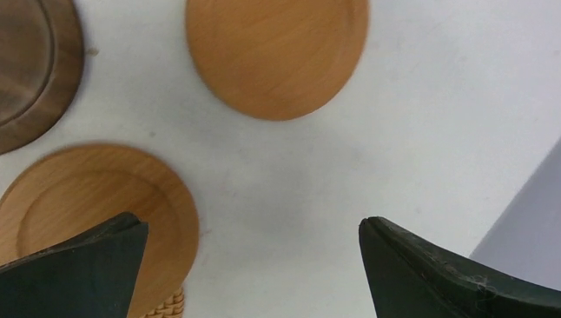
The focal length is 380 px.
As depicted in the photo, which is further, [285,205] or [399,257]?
[285,205]

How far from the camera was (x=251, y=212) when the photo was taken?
20.9cm

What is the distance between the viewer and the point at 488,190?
0.952ft

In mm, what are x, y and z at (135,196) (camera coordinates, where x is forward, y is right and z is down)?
(170, -68, 18)

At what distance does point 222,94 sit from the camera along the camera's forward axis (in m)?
0.173

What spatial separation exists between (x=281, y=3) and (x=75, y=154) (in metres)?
0.111

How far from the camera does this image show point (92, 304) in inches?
3.77

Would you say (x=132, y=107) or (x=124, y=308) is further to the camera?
(x=132, y=107)

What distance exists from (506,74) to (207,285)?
0.231 meters

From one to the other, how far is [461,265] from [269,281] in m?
0.159

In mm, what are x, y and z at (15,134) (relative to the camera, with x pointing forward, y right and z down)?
(140, -103, -10)

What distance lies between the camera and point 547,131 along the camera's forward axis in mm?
293

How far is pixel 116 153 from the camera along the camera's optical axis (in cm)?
16.0

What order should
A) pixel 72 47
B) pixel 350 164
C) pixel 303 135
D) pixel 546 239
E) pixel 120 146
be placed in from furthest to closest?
pixel 546 239 → pixel 350 164 → pixel 303 135 → pixel 120 146 → pixel 72 47

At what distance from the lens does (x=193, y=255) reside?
0.193m

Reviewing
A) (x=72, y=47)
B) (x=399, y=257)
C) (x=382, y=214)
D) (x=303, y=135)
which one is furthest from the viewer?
(x=382, y=214)

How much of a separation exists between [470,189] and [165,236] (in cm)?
21.9

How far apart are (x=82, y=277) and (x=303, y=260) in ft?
0.542

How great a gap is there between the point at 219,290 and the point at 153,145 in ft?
0.326

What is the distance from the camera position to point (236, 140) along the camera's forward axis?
0.625 ft

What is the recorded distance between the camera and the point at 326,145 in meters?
0.215

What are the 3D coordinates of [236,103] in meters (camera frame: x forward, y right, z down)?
(0.178, -0.021, -0.026)
